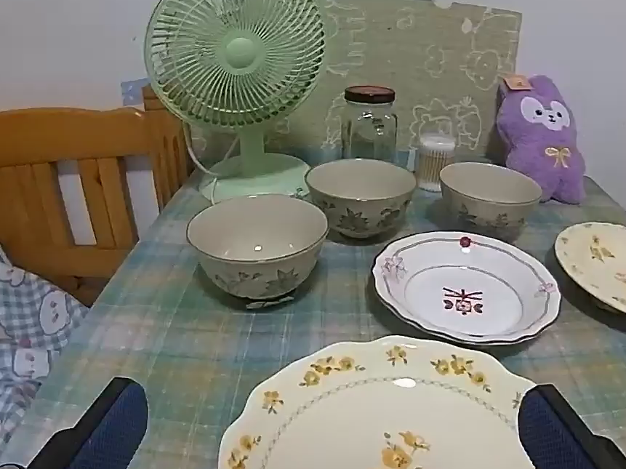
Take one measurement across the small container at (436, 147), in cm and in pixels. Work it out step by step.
True size: about 8.7 cm
Opposite edges: (429, 190), (438, 132)
Size in the image = sqrt((438 - 429)^2 + (190 - 132)^2) = 59 px
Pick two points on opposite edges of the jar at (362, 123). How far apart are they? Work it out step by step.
True size: about 7.5 cm
Opposite edges: (342, 123), (396, 123)
Size in the image = 396 - 342 = 54 px
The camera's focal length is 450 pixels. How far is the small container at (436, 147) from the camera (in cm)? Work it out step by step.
Depth = focal length * true size / size in the image = 450 * 8.7 / 59 = 66.4 cm
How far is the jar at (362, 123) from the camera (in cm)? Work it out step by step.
Depth = focal length * true size / size in the image = 450 * 7.5 / 54 = 62.5 cm
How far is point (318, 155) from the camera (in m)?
0.745
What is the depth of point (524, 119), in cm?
62.3
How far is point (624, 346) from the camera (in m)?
0.349
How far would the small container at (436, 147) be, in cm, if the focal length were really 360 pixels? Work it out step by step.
Depth = focal length * true size / size in the image = 360 * 8.7 / 59 = 53.1 cm
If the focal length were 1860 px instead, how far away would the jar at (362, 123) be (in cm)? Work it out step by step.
Depth = focal length * true size / size in the image = 1860 * 7.5 / 54 = 258.3 cm
